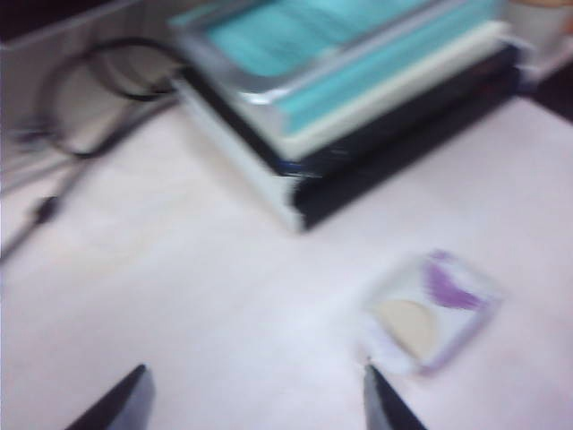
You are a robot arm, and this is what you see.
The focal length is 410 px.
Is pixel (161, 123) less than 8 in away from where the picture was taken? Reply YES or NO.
NO
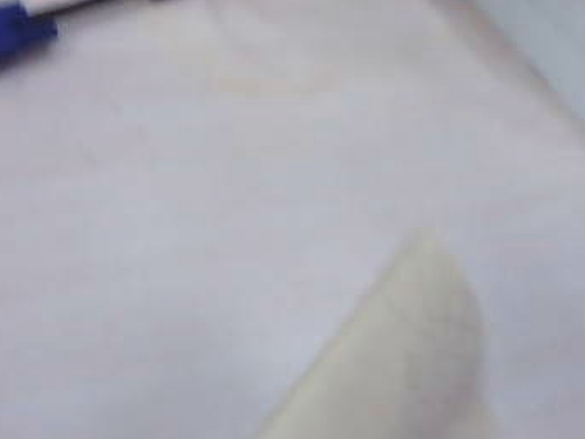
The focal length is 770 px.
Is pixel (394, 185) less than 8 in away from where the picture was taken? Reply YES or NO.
NO
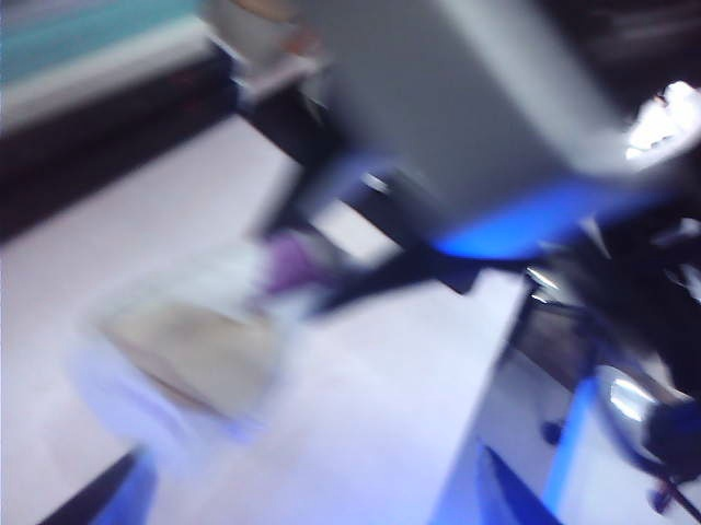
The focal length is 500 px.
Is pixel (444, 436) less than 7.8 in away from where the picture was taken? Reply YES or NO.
NO
